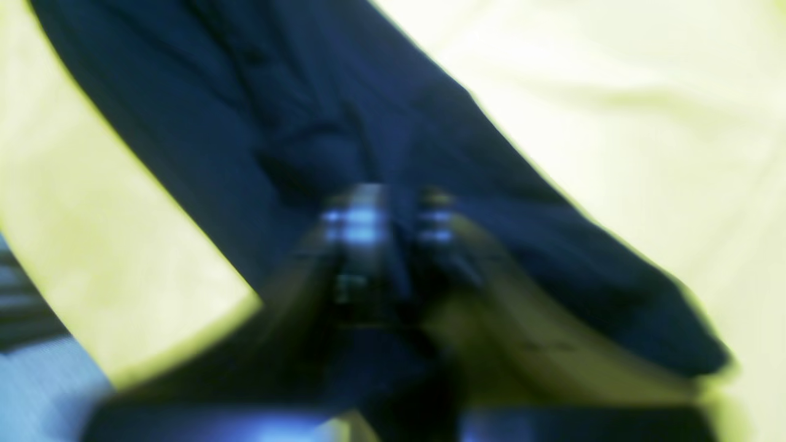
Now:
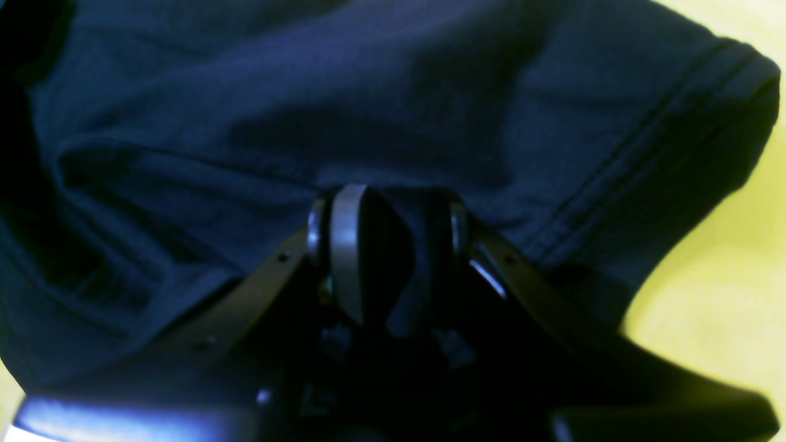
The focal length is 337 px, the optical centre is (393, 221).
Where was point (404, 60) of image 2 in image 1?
[465, 163]
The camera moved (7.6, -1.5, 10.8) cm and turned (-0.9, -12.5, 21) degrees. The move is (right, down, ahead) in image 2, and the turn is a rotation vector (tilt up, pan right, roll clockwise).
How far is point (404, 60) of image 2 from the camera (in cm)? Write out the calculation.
In image 1: (465, 163)
Lens distortion: small
Corrected for the turn = (465, 163) rotated by (0.9, 12.5, -21) degrees = (516, 116)
Shift in x = 516 - 404 = 112 px
Pixels from centre = 516 - 393 = 123 px
Depth = (focal length · move right - pixels from centre · move ahead) / shift = (337 · 7.6 - 123 · 10.8) / 112 = (2561.2 - 1328.4) / 112 = 1232.8 / 112 = 11.0 cm
